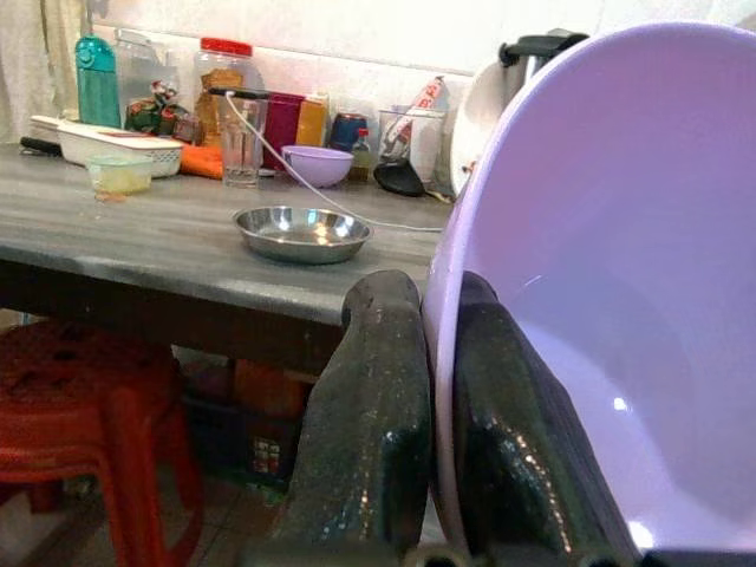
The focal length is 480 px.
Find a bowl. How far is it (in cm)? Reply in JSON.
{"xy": [324, 165], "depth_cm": 88.7}
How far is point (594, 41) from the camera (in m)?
0.073
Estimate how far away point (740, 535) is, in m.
0.121
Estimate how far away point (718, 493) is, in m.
0.126
